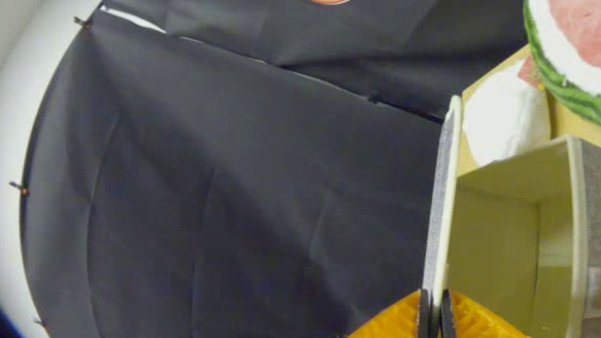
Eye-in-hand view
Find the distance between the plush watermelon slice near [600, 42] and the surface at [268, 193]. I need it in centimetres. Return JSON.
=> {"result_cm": 93.7}
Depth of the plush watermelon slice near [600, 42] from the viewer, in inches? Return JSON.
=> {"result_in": 7.8}
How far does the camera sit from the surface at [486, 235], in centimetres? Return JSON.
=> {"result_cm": 32.1}
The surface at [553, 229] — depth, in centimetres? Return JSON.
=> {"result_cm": 31.4}
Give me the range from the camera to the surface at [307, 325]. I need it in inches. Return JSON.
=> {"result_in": 40.8}
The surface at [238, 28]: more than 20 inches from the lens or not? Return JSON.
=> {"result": true}
